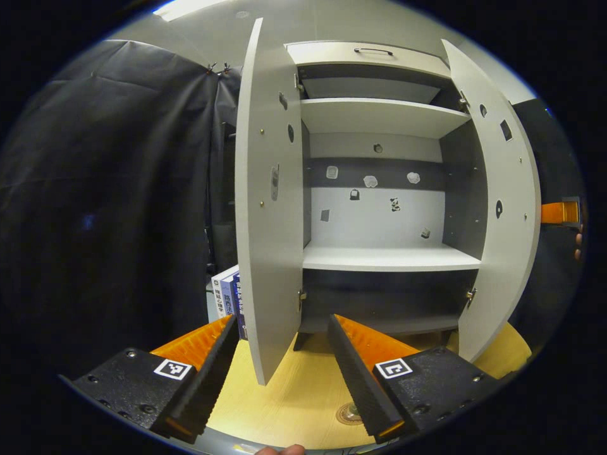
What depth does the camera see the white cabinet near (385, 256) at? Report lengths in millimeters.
Approx. 493mm
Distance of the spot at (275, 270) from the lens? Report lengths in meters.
Approx. 0.261m
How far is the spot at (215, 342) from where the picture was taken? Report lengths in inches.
Approx. 3.7in
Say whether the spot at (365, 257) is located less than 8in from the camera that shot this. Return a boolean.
False
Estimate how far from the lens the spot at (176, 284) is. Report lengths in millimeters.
Approx. 648mm
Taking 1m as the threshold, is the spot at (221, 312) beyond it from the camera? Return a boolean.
False
